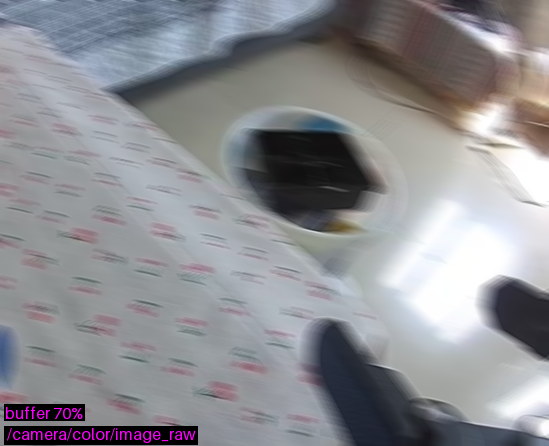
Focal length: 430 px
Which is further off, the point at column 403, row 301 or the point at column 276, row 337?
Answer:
point at column 403, row 301
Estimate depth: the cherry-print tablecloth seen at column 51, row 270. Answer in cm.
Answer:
26.2
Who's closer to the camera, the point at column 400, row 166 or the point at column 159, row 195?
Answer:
point at column 159, row 195
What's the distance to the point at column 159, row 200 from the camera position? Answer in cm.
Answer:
33.7
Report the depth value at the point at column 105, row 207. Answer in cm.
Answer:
30.9
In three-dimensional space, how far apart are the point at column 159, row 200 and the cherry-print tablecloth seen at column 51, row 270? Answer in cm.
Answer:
10.8
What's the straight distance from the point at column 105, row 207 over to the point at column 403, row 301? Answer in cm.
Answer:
62.2
